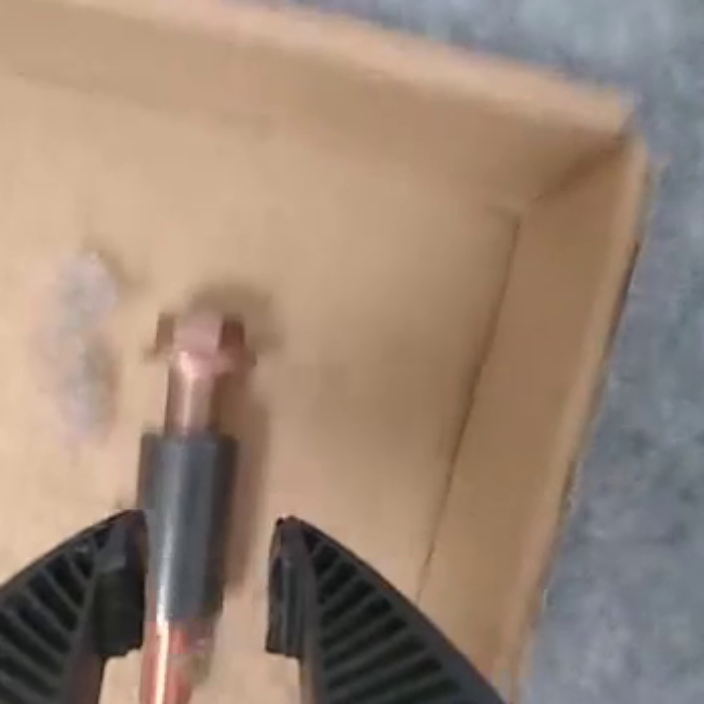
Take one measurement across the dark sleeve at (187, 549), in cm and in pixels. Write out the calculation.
Real span ≈ 3.4 cm
Opposite edges: (187, 436), (187, 618)
Span in pixels = 618 − 436 = 182 px
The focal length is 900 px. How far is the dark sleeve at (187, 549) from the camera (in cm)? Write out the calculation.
Depth = focal length × real span ÷ span in pixels = 900 × 3.4 ÷ 182 = 16.8 cm
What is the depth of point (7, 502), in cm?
17.7
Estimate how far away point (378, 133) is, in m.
0.168
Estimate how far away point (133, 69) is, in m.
0.166
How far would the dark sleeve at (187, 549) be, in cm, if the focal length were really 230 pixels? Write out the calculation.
Depth = focal length × real span ÷ span in pixels = 230 × 3.4 ÷ 182 = 4.3 cm
